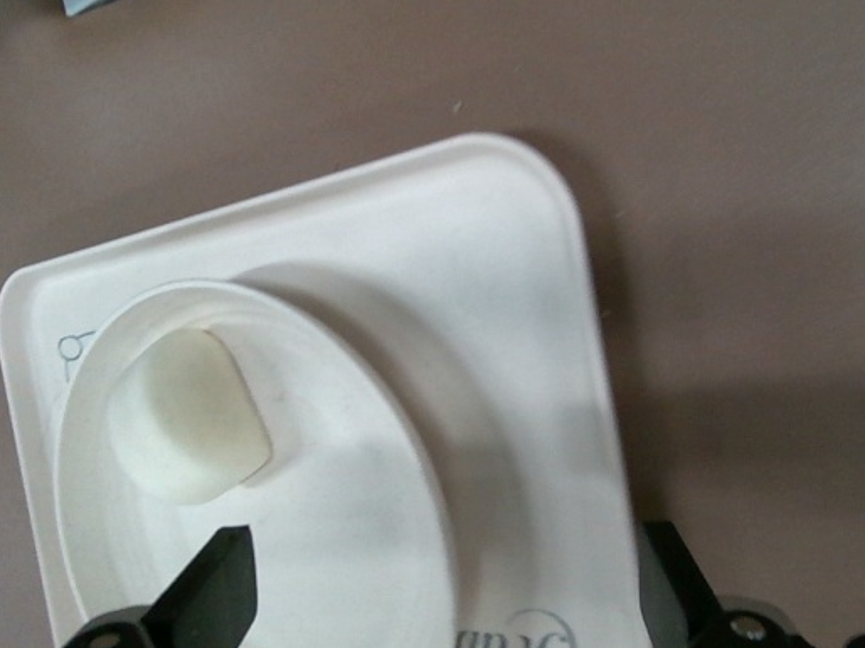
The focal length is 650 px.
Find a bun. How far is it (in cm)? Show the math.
Location: (192, 414)
Edge pixels: (146, 350), (219, 496)
Size in pixels = √((219 − 146)² + (496 − 350)²) = 163 px
True size ≈ 6.5 cm
Distance = focal length × true size / size in pixels = 650 × 6.5 / 163 = 25.9 cm
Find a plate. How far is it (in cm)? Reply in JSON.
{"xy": [354, 566], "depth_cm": 25.6}
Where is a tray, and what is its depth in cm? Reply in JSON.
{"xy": [504, 278], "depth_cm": 21.7}
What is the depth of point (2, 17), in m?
0.33
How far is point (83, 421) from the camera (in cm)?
31.0
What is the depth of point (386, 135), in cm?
23.6
